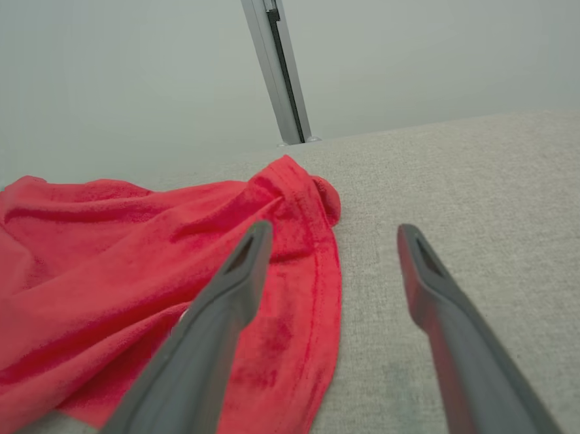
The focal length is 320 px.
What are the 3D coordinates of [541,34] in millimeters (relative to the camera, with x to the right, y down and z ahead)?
(422, -311, 471)

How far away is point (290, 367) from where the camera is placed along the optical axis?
0.497 ft

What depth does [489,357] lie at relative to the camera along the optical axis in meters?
0.06

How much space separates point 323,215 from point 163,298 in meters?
0.10

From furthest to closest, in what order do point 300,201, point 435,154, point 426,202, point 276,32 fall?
point 276,32 > point 435,154 > point 426,202 > point 300,201

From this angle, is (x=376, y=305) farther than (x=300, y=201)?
No

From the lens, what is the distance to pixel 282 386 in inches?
5.64

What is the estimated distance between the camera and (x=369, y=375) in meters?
0.14

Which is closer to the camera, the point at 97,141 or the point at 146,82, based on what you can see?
the point at 146,82

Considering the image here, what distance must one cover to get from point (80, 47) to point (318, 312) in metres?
0.70

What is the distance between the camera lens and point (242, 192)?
8.29 inches

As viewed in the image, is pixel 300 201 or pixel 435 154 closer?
pixel 300 201

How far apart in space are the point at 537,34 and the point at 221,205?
0.61 meters

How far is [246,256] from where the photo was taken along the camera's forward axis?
92 mm

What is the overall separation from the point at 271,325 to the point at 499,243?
14.2 centimetres

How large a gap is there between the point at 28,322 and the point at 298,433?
0.495 ft

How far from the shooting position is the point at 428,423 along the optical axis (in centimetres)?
12.2

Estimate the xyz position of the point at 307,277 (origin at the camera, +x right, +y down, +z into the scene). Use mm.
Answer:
(10, 36, 193)

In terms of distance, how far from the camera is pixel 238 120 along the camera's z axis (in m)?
0.66

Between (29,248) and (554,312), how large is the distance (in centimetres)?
34.8

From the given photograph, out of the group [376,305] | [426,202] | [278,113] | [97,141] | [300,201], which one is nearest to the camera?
[376,305]

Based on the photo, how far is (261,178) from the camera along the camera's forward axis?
0.711ft

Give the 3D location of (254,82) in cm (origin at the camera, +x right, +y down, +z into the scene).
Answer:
(-6.6, -25.2, 61.0)
